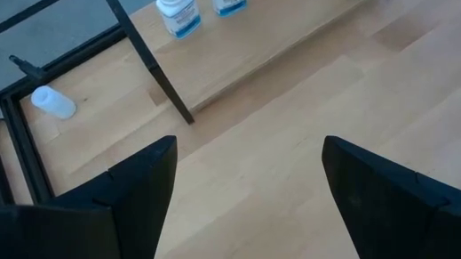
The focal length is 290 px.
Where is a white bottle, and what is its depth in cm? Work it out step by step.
Pixel: (47, 99)
Endpoints: (33, 92), (74, 112)
Span in pixels = √((74 - 33)² + (112 - 92)²) = 46 px
Real span ≈ 6.5 cm
Distance = focal length · real span / span in pixels = 290 · 6.5 / 46 = 41.0 cm
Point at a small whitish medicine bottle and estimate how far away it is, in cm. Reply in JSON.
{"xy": [176, 3], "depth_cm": 37.3}
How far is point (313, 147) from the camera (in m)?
0.41
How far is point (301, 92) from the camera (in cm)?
43.9
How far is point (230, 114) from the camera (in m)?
0.44
